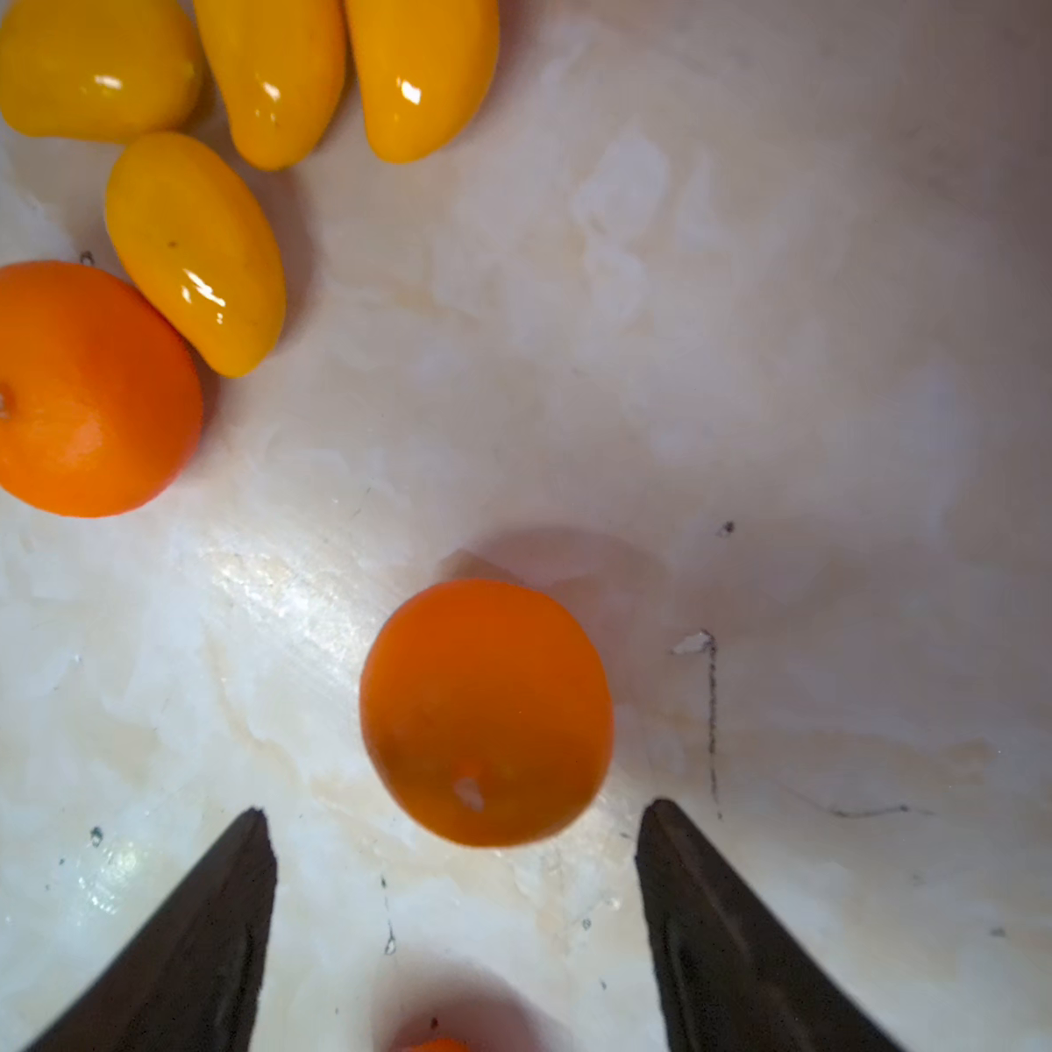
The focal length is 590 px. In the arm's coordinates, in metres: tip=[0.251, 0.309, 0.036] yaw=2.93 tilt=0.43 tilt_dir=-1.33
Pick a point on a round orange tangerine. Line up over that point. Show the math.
Round orange tangerine: pixel (487, 707)
Where the gripper would land: (462, 845)
Offset right in the picture ≈ 0.004 m
Offset up in the picture ≈ 0.022 m
Picture right, in the arm's axes = (cos(yaw), sin(yaw)) = (cos(2.93), sin(2.93)) = (-0.978, 0.210)
Picture up, in the arm's axes = (-sin(yaw), cos(yaw)) = (-0.210, -0.978)
Move = offset right × picture right + offset up × picture up = 0.004 × (-0.978, 0.210) + 0.022 × (-0.210, -0.978) = (-0.009, -0.021) m
Target = tip + move = (0.251, 0.309) + (-0.009, -0.021) = (0.242, 0.288) m
Distance to move = √((-0.009)² + (-0.021)²) = 0.023 m
Lined up before moving (within 0.02 m)? 0.023 ≥ 0.02, so no
